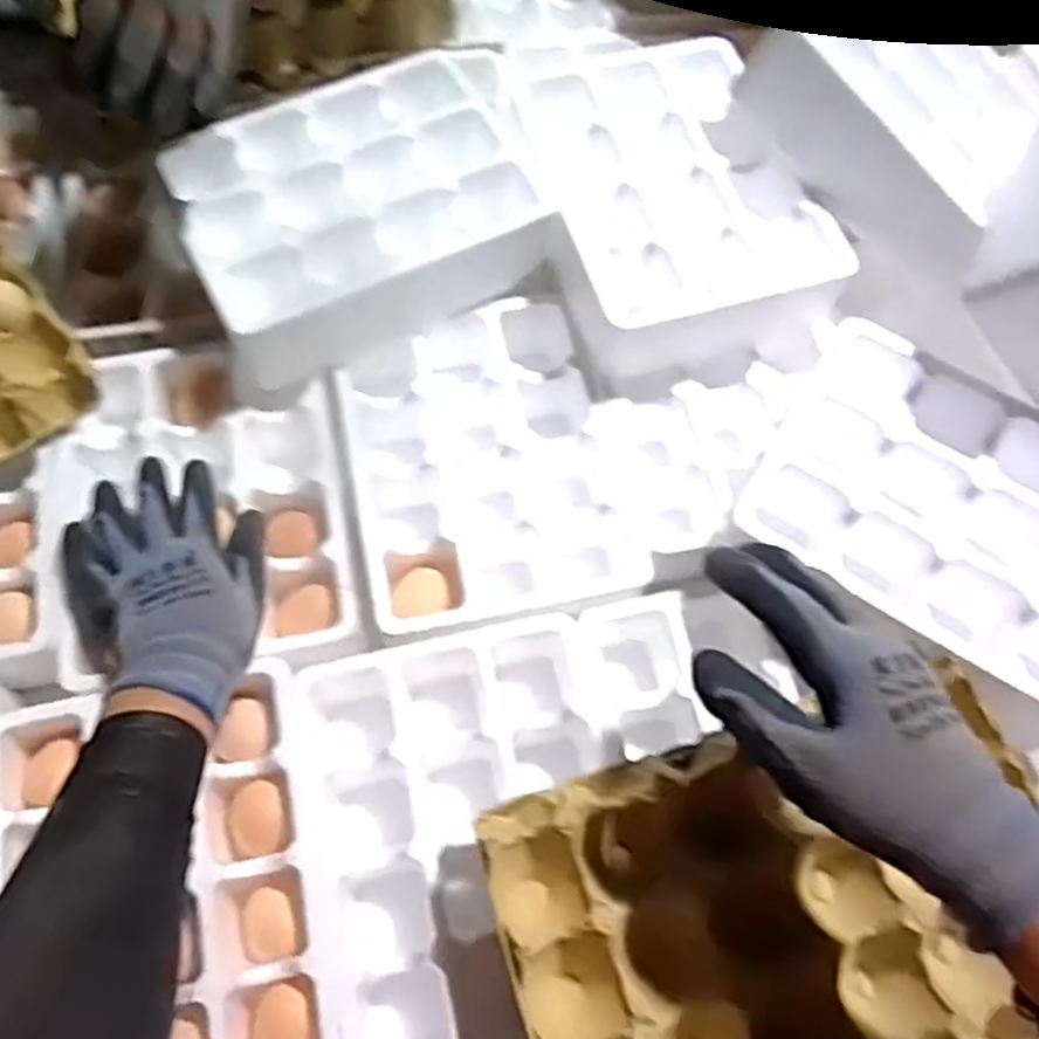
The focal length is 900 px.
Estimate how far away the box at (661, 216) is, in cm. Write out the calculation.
Opposite edges: (580, 34), (661, 393)
True size: about 28.2 cm
Apparent size = sqrt((661 - 580)^2 + (393 - 34)^2) = 368 px
Distance from the camera = focal length * true size / apparent size = 900 * 28.2 / 368 = 69.0 cm
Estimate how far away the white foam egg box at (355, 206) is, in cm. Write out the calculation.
Opposite edges: (201, 281), (535, 164)
True size: about 26.4 cm
Apparent size = sqrt((535 - 201)^2 + (281 - 164)^2) = 354 px
Distance from the camera = focal length * true size / apparent size = 900 * 26.4 / 354 = 67.1 cm
